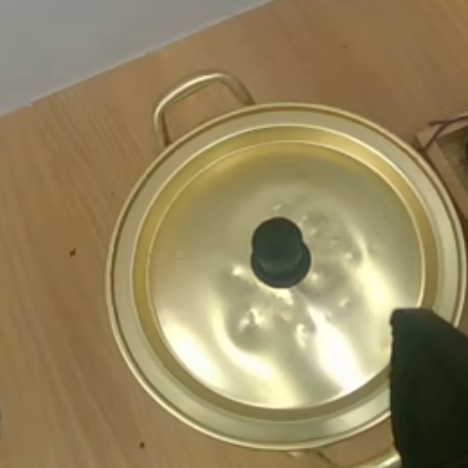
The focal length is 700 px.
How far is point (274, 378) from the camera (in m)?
0.315
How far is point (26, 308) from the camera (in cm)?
41.6
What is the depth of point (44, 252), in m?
0.429
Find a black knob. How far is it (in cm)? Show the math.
Position in the image: (279, 258)
Edge pixels: (280, 218), (280, 287)
Size in pixels = 287 - 218 = 69 px
Physical size ~ 3.3 cm
Distance from the camera = focal length * physical size / size in pixels = 700 * 3.3 / 69 = 33.5 cm
